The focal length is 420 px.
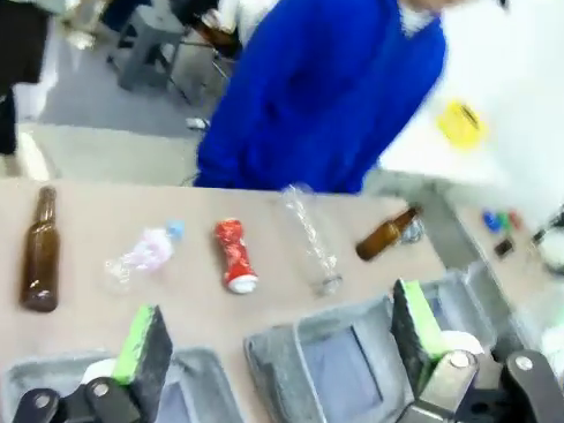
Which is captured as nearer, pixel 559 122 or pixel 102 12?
pixel 102 12

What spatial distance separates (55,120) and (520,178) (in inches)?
142.78

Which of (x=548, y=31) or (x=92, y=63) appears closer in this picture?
(x=92, y=63)

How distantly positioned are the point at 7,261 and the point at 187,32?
2.276 m

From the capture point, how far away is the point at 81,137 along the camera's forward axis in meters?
1.994

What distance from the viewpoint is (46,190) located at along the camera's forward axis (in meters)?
0.560

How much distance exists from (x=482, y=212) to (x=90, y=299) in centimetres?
245.5

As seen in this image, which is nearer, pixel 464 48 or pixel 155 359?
pixel 155 359

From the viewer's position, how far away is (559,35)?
284.5 centimetres

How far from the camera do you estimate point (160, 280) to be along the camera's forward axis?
630 mm

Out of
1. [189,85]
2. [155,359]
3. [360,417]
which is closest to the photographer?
[155,359]

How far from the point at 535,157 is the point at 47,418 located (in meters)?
3.933

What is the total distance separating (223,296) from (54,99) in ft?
6.385

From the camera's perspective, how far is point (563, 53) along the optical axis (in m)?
2.866

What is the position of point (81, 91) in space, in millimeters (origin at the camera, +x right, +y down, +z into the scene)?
(-1174, -700, 2191)

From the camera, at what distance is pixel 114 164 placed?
2.024 metres

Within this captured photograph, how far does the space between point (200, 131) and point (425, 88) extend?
188.3 centimetres

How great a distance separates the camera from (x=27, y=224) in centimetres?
54.4

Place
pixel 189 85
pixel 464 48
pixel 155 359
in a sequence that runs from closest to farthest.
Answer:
pixel 155 359
pixel 189 85
pixel 464 48

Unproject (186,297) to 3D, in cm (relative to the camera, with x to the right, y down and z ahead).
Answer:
(-14.9, 13.7, 63.8)

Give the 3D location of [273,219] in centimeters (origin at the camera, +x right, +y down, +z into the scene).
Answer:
(-1.6, 1.7, 86.8)

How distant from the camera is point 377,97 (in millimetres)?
896

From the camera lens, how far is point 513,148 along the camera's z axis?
11.031 feet
